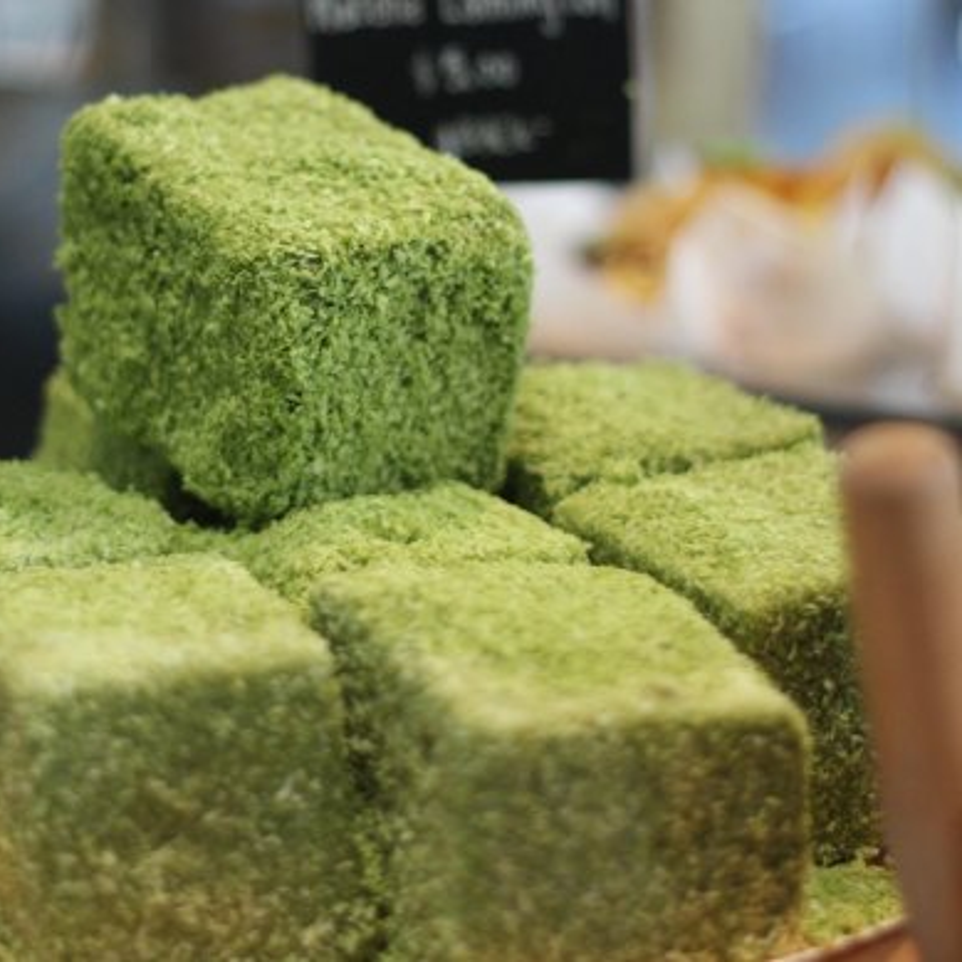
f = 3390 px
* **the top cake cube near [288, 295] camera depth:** 46 cm.
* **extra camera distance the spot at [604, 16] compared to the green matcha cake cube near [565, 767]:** 15 cm.
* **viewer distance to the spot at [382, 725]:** 43 cm.
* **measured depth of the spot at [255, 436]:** 47 cm.
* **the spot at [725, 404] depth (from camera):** 52 cm.
